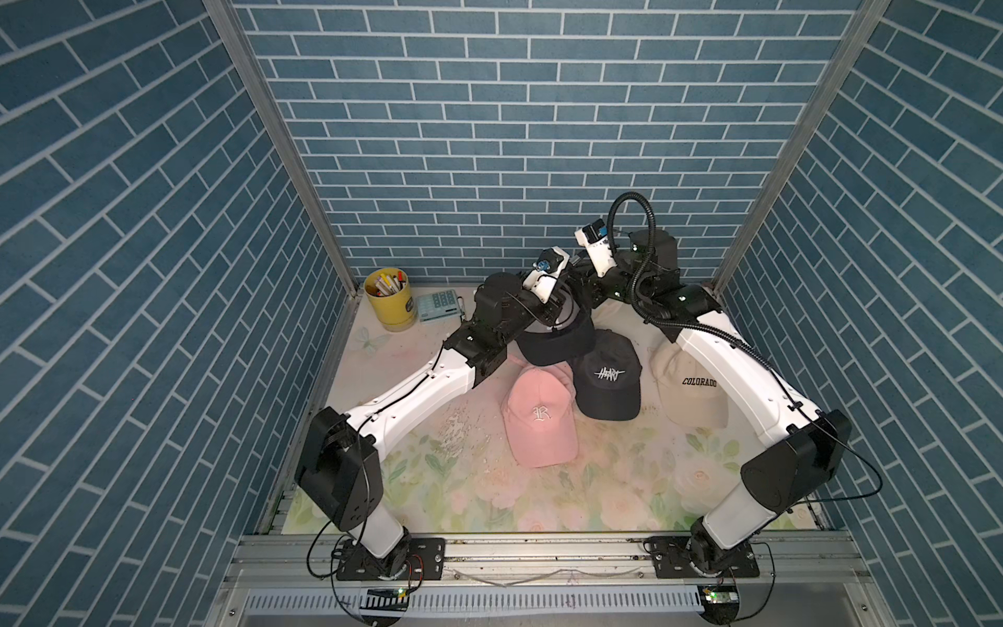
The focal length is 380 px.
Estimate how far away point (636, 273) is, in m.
0.583
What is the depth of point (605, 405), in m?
0.966
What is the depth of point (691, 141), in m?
0.919
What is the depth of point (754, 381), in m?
0.481
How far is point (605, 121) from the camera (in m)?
0.876
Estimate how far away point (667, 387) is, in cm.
98.7
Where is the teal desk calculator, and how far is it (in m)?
(432, 306), 1.149 m
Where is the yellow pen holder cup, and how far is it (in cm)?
(388, 290), 107.8 cm
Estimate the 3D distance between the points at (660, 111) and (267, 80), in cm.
84.9
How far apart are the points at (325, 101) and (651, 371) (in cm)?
100.7
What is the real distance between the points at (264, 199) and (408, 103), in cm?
38.2
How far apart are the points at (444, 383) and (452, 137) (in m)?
0.638
